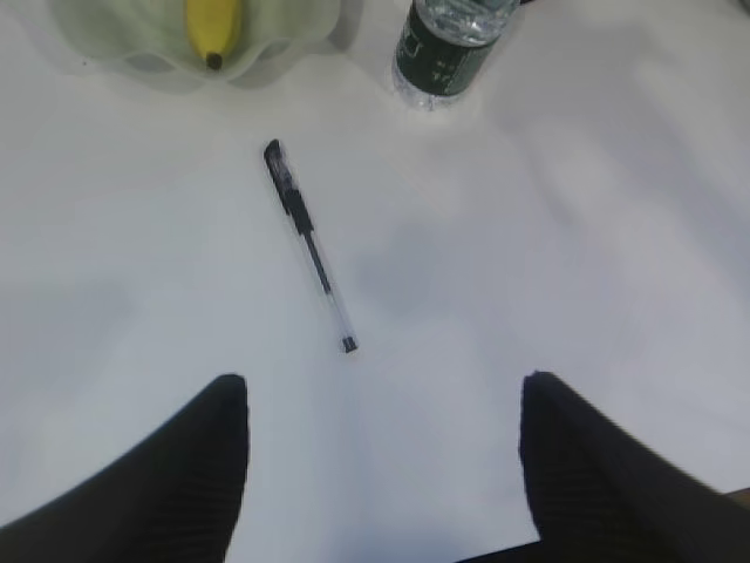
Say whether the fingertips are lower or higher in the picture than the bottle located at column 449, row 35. lower
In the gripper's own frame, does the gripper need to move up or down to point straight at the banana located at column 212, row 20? up
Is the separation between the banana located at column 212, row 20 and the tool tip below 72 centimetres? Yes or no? yes
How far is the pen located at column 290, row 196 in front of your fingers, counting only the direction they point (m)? approximately 0.268 metres
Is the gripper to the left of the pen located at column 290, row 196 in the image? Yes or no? no
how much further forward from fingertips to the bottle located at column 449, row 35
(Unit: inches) approximately 10.5 inches
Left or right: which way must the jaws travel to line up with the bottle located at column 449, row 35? right
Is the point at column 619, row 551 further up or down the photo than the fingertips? down
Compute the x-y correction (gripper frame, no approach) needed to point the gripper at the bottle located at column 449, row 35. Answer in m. 0.039 metres to the right, 0.075 metres up
